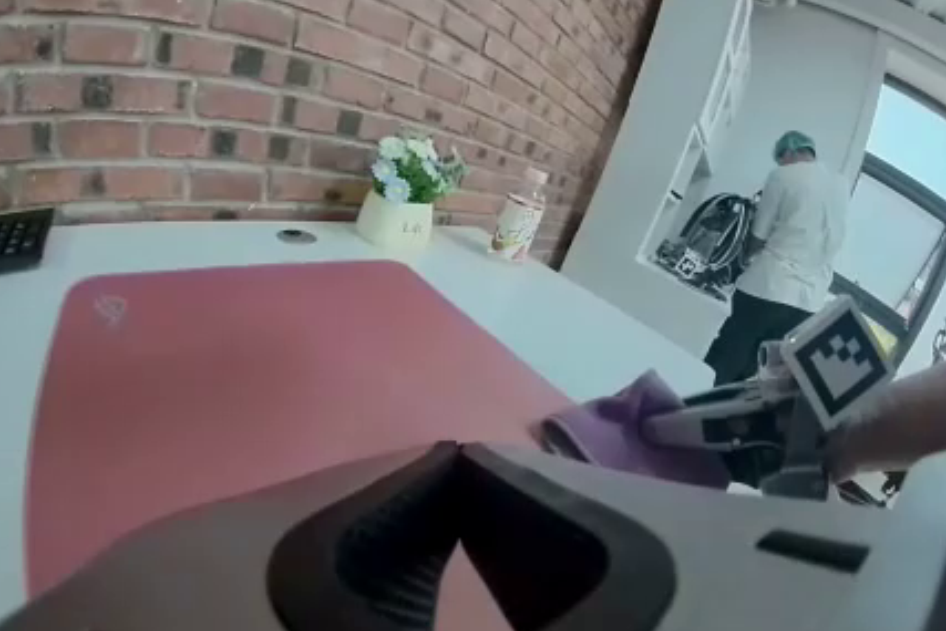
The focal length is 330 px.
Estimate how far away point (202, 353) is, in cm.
21.8
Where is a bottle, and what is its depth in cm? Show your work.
Location: (517, 224)
Endpoints: (506, 257), (535, 168)
Size in pixels = √((535 − 506)² + (257 − 168)²) = 94 px
Real size ≈ 17.1 cm
Distance from the camera = focal length × real size / size in pixels = 330 × 17.1 / 94 = 60.0 cm
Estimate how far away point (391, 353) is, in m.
0.30
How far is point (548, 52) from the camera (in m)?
0.74
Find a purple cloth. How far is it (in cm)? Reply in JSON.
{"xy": [601, 432], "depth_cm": 25.6}
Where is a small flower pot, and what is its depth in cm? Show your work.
Location: (388, 224)
Endpoints: (360, 215), (431, 232)
Size in pixels = √((431 − 360)² + (232 − 215)²) = 73 px
Real size ≈ 12.0 cm
Distance from the camera = focal length × real size / size in pixels = 330 × 12.0 / 73 = 54.2 cm
